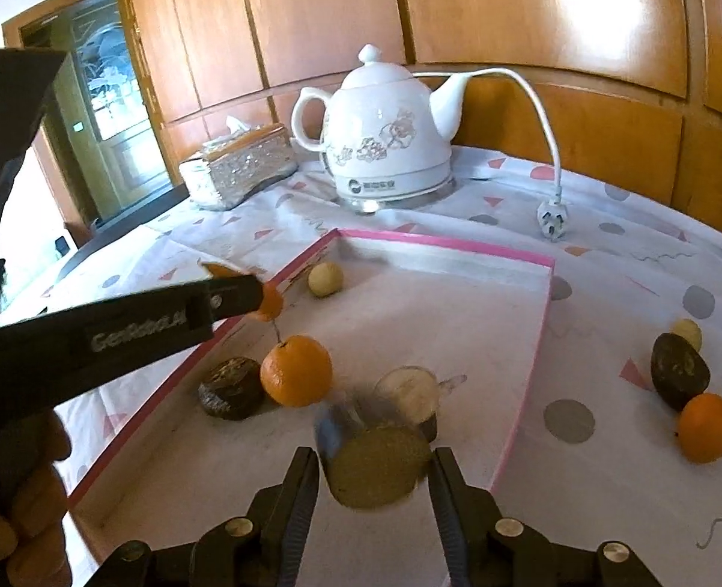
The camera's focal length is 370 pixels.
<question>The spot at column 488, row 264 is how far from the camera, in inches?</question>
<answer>10.4 in</answer>
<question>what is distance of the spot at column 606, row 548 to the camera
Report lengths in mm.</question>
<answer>54 mm</answer>
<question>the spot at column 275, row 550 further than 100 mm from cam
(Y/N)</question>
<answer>N</answer>
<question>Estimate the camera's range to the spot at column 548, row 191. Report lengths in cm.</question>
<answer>39.2 cm</answer>
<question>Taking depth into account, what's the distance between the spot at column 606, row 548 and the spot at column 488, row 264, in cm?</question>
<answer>22.6 cm</answer>
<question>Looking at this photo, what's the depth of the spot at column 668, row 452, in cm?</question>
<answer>13.5 cm</answer>
